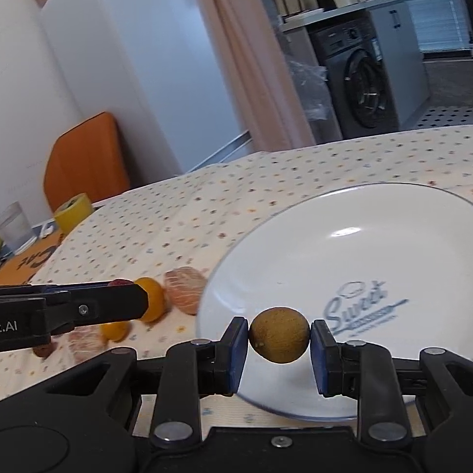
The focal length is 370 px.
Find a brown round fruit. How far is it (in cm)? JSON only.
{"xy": [279, 340], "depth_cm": 13.0}
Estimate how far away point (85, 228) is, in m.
0.558
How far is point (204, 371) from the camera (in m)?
0.094
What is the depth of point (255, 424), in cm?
19.5
